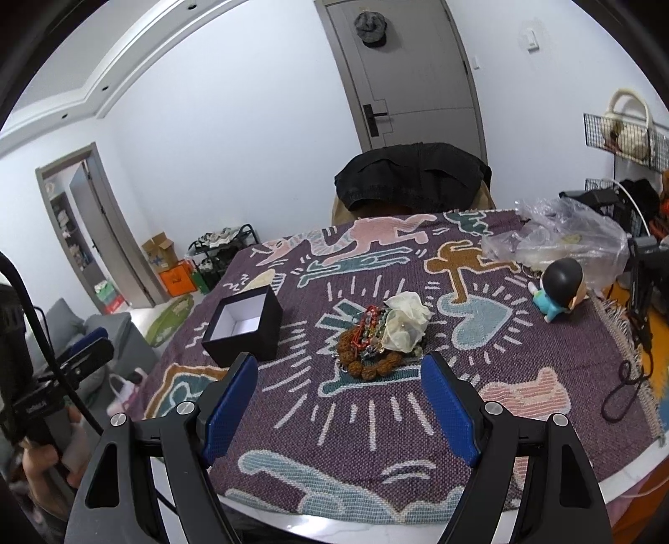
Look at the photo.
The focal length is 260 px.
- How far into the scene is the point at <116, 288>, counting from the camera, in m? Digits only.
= 2.570
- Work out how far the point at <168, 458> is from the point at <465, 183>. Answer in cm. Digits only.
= 79.1
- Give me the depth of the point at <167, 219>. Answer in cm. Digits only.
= 206.7
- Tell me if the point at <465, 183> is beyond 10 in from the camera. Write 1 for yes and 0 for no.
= 1
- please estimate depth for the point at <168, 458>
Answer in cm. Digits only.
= 4.7
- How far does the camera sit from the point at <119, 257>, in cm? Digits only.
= 212.7
